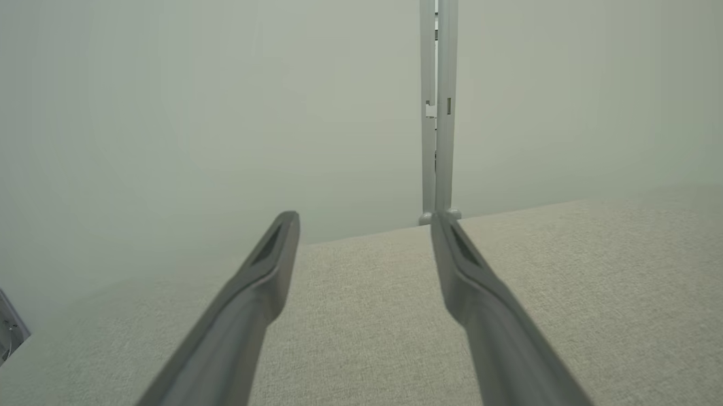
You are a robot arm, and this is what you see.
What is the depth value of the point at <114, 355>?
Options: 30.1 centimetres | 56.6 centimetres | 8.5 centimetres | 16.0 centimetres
30.1 centimetres
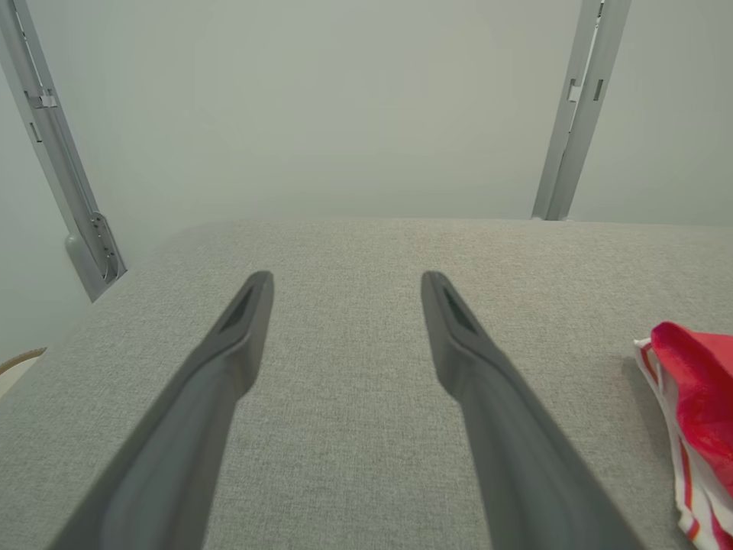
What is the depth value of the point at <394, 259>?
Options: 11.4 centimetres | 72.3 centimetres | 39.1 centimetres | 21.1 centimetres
39.1 centimetres
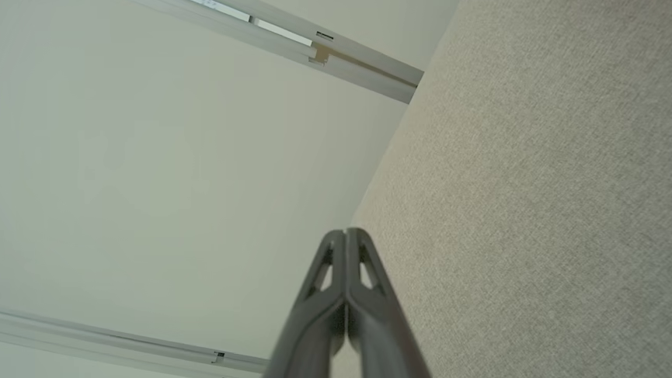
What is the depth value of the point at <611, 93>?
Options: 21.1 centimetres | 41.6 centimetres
21.1 centimetres
